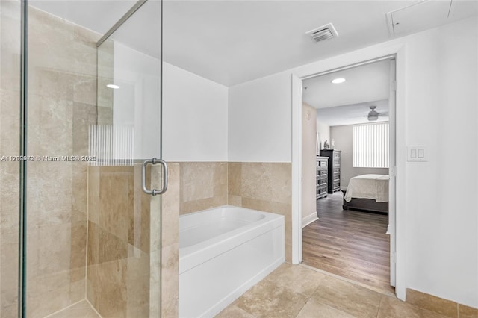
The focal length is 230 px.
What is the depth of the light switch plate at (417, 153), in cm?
182.4
